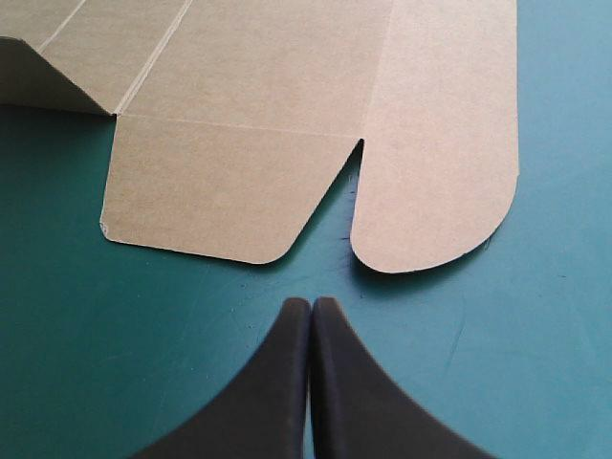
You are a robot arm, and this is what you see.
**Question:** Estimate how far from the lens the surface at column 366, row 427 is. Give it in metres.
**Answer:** 0.067

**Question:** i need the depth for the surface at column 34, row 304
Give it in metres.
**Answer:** 0.268

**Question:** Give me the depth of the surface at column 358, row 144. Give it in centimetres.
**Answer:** 32.3

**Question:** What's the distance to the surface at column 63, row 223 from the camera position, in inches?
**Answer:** 11.7

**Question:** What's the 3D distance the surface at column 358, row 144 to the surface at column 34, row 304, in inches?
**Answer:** 8.6

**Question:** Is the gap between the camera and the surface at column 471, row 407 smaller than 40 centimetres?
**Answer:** yes

